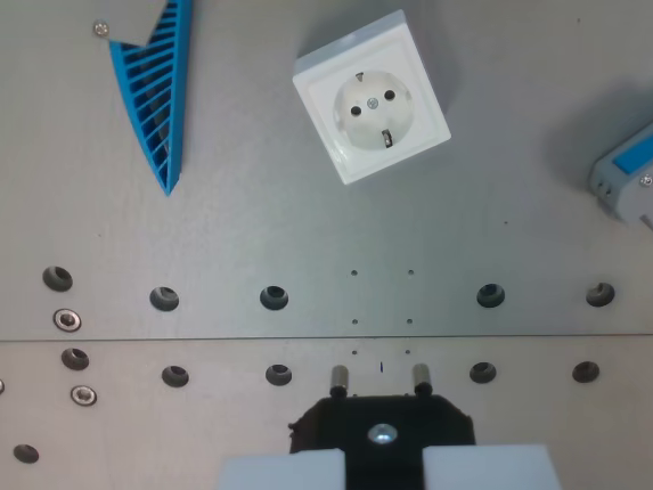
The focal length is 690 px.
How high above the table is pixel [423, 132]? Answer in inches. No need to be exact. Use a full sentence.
Measured up from the table, pixel [423, 132] is at 2 in.
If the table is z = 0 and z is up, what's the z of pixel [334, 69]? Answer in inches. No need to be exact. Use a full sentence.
Relative to the table, the height of pixel [334, 69] is 2 in.
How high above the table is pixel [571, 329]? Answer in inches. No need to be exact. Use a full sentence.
Relative to the table, the height of pixel [571, 329] is 0 in.
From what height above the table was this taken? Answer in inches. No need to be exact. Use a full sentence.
The camera is 15 in above the table.
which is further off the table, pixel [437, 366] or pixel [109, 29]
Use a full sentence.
Of pixel [437, 366] and pixel [109, 29], pixel [109, 29] is higher.
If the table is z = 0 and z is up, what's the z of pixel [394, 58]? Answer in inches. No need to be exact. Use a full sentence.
Pixel [394, 58] is 2 in above the table.
